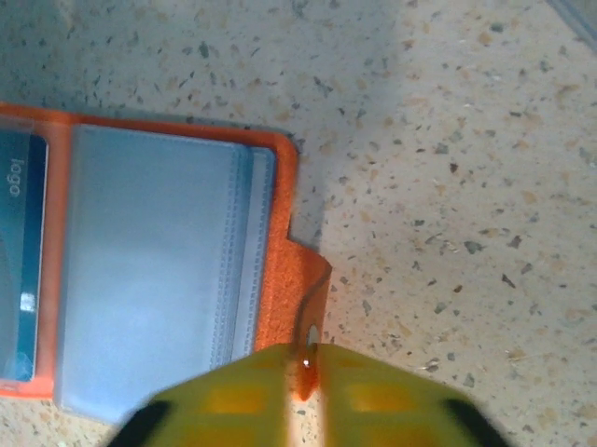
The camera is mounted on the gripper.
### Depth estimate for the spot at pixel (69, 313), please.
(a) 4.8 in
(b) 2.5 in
(a)

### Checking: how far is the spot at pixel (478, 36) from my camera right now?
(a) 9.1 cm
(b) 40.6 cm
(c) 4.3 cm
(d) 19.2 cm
(a)

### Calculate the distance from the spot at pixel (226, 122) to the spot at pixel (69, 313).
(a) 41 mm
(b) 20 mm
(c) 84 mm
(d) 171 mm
(c)

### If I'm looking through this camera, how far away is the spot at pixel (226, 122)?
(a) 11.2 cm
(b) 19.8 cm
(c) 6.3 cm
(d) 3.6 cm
(a)

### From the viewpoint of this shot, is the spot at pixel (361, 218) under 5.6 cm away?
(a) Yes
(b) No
(b)

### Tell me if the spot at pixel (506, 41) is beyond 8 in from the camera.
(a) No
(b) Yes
(a)

